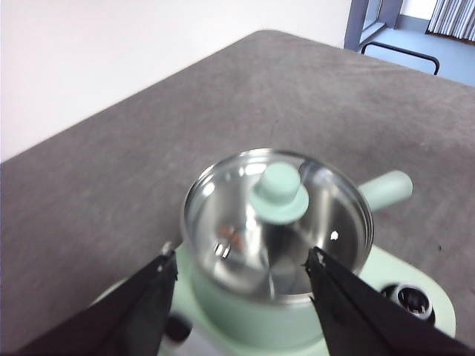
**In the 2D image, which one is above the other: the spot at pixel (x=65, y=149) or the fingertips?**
The spot at pixel (x=65, y=149).

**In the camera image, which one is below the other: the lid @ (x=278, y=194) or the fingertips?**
The fingertips.

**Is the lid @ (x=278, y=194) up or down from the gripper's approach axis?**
Down.

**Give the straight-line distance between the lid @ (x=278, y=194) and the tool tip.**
13.8 cm.

